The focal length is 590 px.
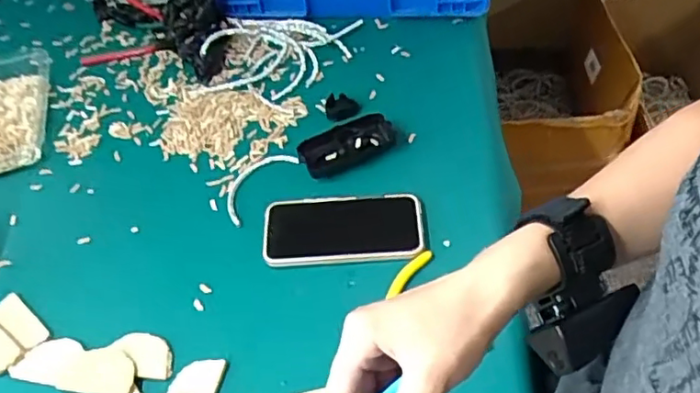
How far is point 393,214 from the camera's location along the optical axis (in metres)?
0.626

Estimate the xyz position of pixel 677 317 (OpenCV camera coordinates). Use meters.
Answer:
(0.126, 0.046, 0.220)

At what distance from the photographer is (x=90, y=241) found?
64.9 cm

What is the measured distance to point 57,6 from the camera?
3.101 ft

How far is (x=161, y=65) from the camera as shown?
0.823m

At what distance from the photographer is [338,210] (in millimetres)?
637

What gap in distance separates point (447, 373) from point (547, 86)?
133.9 centimetres

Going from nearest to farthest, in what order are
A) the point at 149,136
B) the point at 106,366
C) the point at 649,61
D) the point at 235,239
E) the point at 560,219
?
1. the point at 560,219
2. the point at 106,366
3. the point at 235,239
4. the point at 149,136
5. the point at 649,61

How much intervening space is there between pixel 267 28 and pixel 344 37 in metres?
0.117

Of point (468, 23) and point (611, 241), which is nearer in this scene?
point (611, 241)

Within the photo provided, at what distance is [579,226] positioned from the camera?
31.9 centimetres

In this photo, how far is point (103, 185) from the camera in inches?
27.65

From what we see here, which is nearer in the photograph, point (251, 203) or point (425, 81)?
point (251, 203)

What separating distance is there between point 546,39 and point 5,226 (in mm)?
1250

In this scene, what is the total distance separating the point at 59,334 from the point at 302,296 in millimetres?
234

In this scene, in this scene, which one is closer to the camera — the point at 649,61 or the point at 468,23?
the point at 468,23

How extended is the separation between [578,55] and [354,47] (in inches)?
36.83

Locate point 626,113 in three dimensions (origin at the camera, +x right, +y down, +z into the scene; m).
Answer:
(0.500, -0.151, 1.057)

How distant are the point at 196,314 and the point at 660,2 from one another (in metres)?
1.292

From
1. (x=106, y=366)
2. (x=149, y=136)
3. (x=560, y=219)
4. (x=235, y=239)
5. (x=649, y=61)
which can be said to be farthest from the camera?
(x=649, y=61)

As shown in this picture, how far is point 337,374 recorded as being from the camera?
317 mm

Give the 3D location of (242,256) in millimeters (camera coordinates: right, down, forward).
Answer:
(-111, 62, 616)

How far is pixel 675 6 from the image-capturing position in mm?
1378
